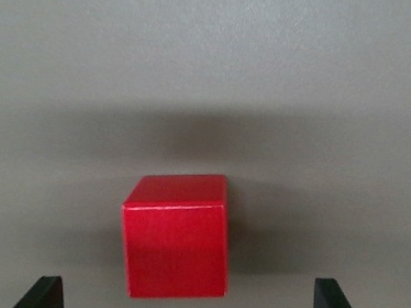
jaw alignment to the red block @ column 175, row 235 (centimeters; positive means right and up) = -0.9, 0.8
forward reach from the fingertips to the red block @ column 175, row 235 (centimeters) = 3.5
